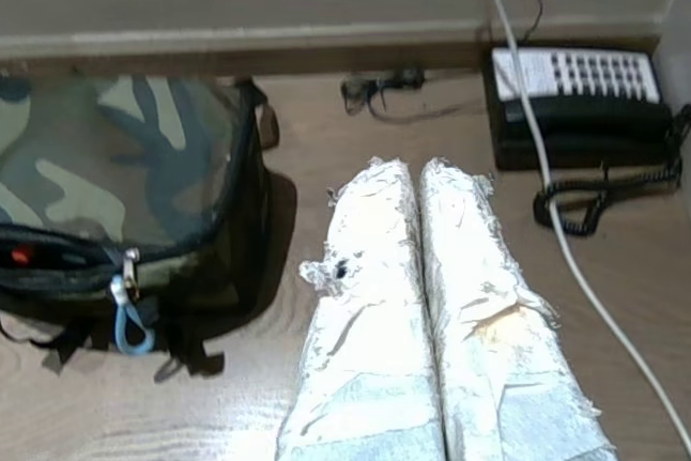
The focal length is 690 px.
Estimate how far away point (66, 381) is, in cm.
73.8
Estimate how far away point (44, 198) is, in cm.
64.3
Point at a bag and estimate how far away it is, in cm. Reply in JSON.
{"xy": [88, 200], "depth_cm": 64.6}
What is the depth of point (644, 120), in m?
0.791
